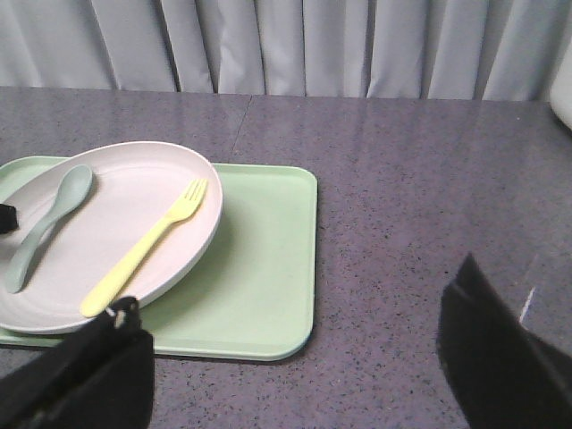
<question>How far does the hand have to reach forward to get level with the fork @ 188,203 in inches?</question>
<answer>Roughly 13.4in.</answer>
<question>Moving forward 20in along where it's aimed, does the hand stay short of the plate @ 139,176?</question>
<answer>No.</answer>
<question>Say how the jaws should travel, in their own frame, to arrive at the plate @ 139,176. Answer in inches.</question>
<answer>Left: 6.8in; down: 3.1in; forward: 15.4in.</answer>
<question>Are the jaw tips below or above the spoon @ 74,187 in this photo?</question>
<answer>Below.</answer>
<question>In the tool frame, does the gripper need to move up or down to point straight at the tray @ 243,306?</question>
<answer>Down.</answer>
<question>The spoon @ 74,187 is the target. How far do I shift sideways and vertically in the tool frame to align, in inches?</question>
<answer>Left: 9.2in; down: 3.2in.</answer>
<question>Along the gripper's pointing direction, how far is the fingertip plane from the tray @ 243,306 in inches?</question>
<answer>Roughly 8.6in.</answer>
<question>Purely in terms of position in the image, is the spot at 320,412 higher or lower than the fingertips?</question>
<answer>Lower.</answer>
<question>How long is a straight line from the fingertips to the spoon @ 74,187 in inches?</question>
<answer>Roughly 17.3in.</answer>
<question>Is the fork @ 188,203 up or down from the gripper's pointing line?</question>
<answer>Down.</answer>
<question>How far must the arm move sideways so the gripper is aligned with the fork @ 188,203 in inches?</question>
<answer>Left: 4.2in.</answer>
